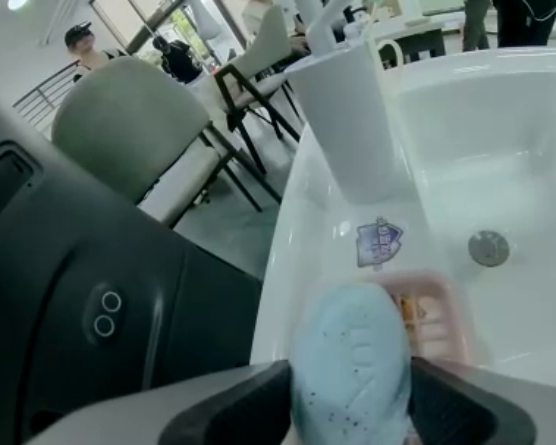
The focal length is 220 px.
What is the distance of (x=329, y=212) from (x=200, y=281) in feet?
0.750

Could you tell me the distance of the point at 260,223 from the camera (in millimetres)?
1148

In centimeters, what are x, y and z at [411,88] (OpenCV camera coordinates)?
(17.7, -20.4, 26.3)

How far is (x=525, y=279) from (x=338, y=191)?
0.266 meters

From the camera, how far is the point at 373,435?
0.057 m

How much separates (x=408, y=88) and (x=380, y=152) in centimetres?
22.1

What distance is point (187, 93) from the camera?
1.929 ft

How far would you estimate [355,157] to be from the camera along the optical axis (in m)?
0.148

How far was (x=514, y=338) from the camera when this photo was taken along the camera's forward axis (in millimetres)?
131

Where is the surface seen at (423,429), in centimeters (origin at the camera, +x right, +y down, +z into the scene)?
(4.9, 7.9, 4.9)

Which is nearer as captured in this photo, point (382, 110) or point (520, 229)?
point (382, 110)

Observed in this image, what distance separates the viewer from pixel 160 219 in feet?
2.184

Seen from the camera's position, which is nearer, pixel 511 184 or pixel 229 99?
pixel 511 184

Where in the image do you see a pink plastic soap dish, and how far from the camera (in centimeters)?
[451, 322], 8.5 centimeters

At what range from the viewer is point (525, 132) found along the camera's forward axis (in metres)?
0.205

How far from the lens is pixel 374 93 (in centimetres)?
12.3

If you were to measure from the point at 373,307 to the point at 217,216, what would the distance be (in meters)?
1.414

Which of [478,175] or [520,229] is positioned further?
[478,175]
